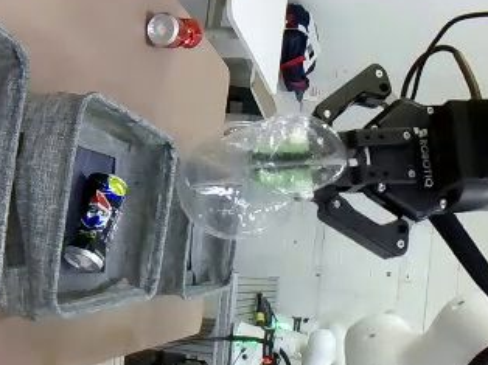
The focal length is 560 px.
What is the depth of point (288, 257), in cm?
367.0
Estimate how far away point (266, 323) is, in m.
2.42
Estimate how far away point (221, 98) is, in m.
1.19
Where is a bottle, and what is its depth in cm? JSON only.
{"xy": [240, 182], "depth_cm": 30.9}
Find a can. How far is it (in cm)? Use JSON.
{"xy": [84, 252], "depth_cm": 62.2}
